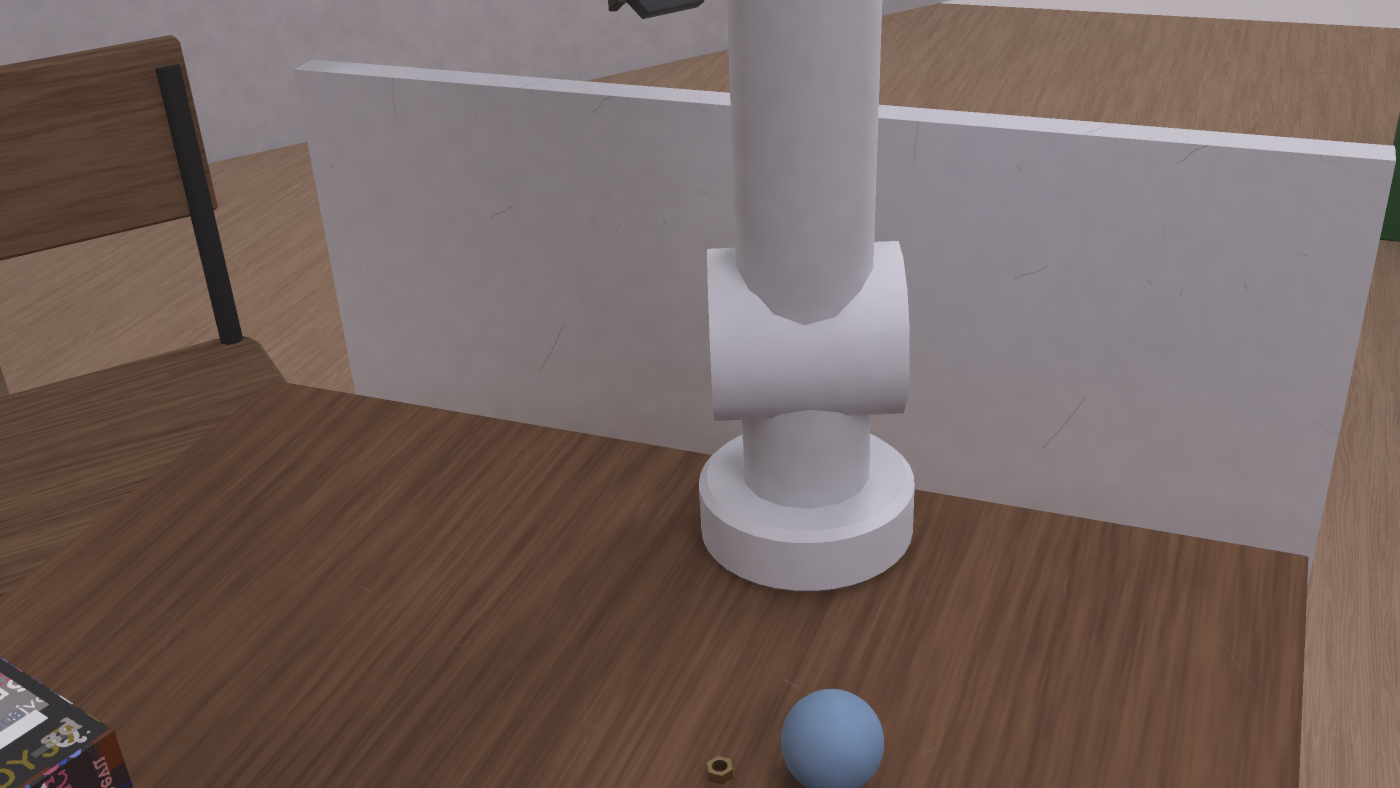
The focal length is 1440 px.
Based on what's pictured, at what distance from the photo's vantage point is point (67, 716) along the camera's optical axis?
17.78 inches

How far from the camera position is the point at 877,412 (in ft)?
2.12

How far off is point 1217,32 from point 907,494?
160.83 inches

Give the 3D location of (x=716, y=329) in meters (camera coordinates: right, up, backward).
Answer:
(0.007, 0.028, -0.617)

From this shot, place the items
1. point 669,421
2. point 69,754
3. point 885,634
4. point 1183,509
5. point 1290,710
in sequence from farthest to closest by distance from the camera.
point 669,421
point 1183,509
point 885,634
point 1290,710
point 69,754

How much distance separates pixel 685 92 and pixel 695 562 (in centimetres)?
26.7

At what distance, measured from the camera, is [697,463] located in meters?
0.77

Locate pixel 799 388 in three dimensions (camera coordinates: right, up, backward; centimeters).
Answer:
(4.3, 0.2, -62.7)

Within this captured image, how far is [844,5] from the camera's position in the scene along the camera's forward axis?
53.3 cm

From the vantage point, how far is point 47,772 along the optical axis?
16.97 inches

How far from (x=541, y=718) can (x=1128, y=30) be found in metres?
4.21

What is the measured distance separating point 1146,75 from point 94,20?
9.025ft

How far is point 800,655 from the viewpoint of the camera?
0.63 metres

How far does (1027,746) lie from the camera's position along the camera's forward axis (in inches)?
22.77

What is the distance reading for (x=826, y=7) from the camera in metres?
0.53

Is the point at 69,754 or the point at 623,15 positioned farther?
the point at 623,15

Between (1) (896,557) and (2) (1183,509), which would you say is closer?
(1) (896,557)
